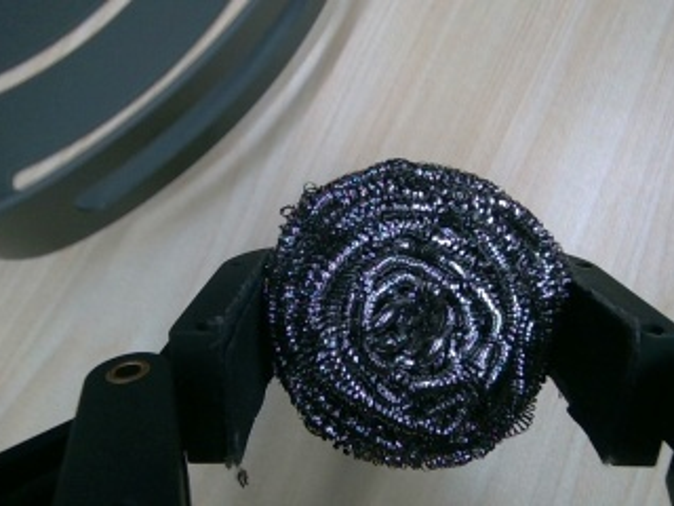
Identify whichever of the spot at pixel 394,439 and the spot at pixel 529,133 lies farther from the camera. The spot at pixel 529,133.
What's the camera depth reading for the spot at pixel 150,49? 18.2 centimetres.
Could you estimate how far the spot at pixel 582,201 is from the camera? 16.5 centimetres.
which is nearer, the spot at pixel 180,182 or the spot at pixel 409,397 The spot at pixel 409,397.
How much distance separates the camera from the spot at pixel 49,294? 16.7 centimetres.
How long would a straight line from the spot at pixel 409,397 to the spot at pixel 394,439 be? 0.8 centimetres.
